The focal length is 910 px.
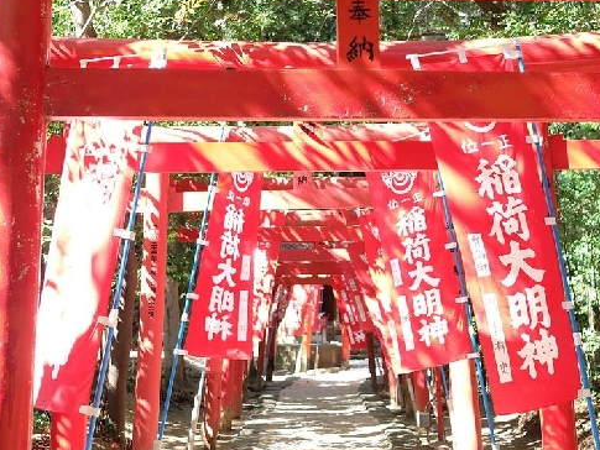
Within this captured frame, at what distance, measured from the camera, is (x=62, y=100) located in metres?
4.54

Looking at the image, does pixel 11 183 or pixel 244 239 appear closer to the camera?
pixel 11 183

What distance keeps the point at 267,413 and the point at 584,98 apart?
16.7m

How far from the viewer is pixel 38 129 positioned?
451 centimetres

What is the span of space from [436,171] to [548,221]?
273cm

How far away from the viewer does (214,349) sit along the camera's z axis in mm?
9125

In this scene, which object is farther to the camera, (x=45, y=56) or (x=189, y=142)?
(x=189, y=142)

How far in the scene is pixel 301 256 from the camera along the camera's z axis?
68.4ft

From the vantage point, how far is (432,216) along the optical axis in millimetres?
8213

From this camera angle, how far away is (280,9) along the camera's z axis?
14.0 meters

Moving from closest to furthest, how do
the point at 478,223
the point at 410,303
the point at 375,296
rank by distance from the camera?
1. the point at 478,223
2. the point at 410,303
3. the point at 375,296

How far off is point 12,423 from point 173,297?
13.2 meters

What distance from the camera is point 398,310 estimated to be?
8058 millimetres

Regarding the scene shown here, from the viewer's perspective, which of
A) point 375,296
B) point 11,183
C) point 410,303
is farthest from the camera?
point 375,296

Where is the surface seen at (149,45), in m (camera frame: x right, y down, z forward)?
(-1.05, -1.25, 6.32)

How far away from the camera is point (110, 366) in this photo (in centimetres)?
1355

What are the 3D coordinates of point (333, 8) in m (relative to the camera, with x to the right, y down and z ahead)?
(0.53, -3.44, 14.25)

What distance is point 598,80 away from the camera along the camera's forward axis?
15.5 ft

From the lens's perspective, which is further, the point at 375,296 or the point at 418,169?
the point at 375,296

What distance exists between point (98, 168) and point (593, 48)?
3.55 m

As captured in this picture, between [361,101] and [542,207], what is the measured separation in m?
1.55

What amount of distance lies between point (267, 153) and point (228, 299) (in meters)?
1.62

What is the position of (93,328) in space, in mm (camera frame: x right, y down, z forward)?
(-1286, 642, 5730)
